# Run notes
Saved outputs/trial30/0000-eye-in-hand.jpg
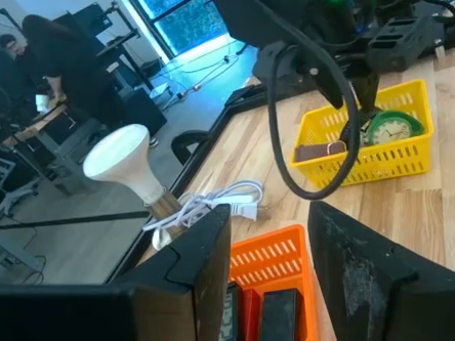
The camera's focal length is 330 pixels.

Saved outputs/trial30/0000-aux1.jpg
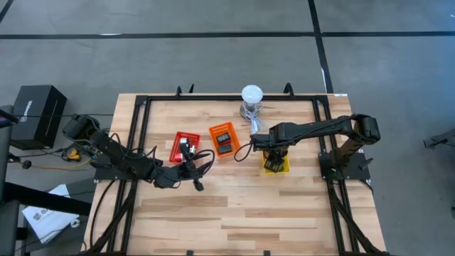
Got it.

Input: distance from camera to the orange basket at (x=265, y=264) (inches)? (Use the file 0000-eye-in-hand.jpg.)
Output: about 13.1 in
